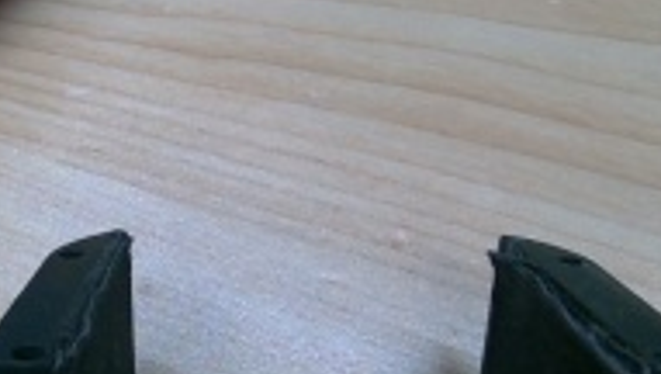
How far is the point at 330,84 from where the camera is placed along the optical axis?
0.146 m

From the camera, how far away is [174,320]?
114 mm

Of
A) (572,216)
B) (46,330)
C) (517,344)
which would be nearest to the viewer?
(46,330)

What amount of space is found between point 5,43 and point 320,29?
0.204 feet

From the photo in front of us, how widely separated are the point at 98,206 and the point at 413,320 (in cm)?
5.6

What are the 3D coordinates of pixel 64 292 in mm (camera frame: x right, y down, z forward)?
(-28, 11, 75)

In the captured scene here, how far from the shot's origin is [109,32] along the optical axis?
14.9cm

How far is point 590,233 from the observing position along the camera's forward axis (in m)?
0.131

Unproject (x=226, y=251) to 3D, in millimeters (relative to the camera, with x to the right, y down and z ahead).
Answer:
(-17, 11, 123)

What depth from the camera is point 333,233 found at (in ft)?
0.415

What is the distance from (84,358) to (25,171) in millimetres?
68

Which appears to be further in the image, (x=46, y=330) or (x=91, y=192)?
(x=91, y=192)

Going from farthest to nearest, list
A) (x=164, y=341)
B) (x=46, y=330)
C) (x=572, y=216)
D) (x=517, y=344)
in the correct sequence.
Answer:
(x=572, y=216), (x=164, y=341), (x=517, y=344), (x=46, y=330)

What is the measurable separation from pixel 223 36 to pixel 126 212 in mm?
45

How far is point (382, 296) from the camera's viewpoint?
12.0cm

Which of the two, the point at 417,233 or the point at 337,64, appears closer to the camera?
the point at 417,233

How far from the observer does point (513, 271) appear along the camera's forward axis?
89 millimetres

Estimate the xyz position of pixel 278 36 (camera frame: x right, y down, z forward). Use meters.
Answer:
(-0.011, -0.029, 0.153)

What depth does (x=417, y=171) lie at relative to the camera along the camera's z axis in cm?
13.5

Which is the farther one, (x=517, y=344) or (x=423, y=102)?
(x=423, y=102)

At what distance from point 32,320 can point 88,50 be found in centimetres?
8.8

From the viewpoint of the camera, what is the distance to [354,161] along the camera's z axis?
5.34 inches

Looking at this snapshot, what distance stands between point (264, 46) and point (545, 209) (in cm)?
6.1
